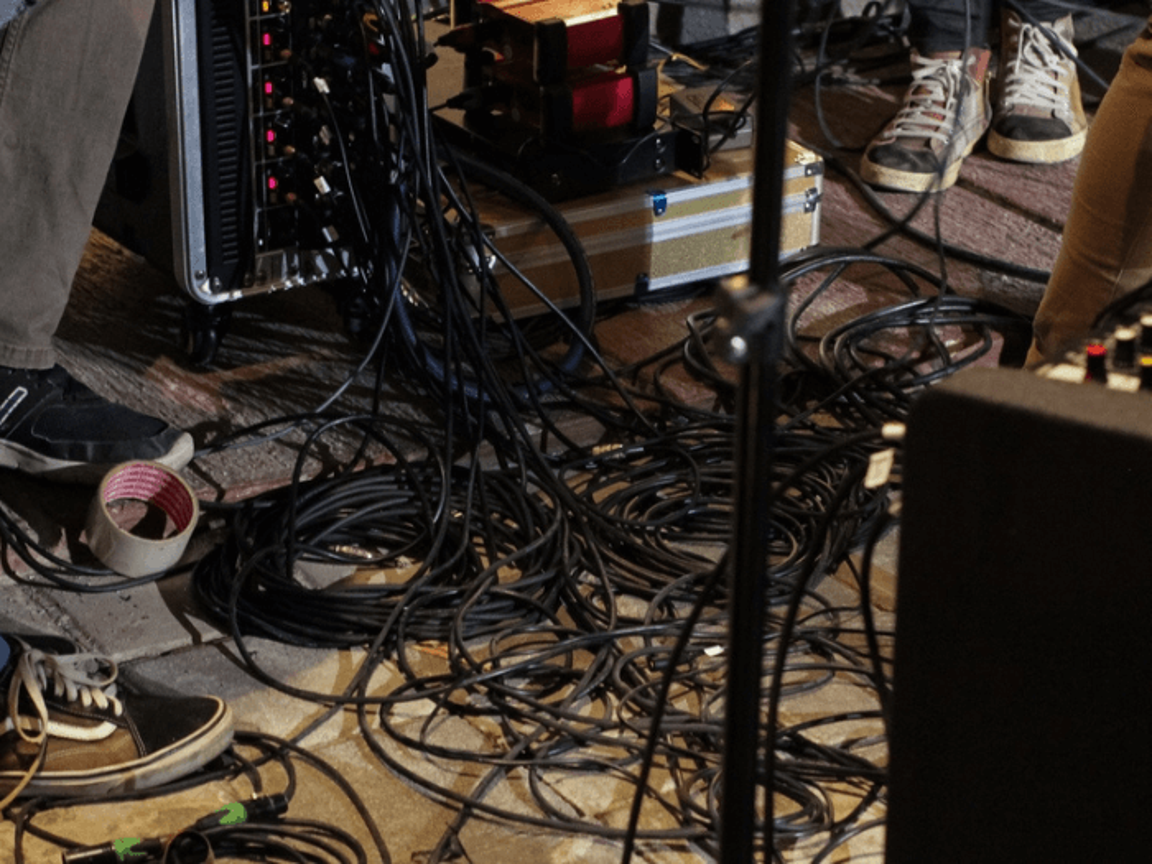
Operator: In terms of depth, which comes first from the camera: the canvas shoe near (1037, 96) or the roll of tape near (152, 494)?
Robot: the roll of tape
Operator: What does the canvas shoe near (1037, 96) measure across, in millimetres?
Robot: approximately 90 millimetres
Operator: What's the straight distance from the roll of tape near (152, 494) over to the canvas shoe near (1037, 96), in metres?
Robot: approximately 1.199 metres
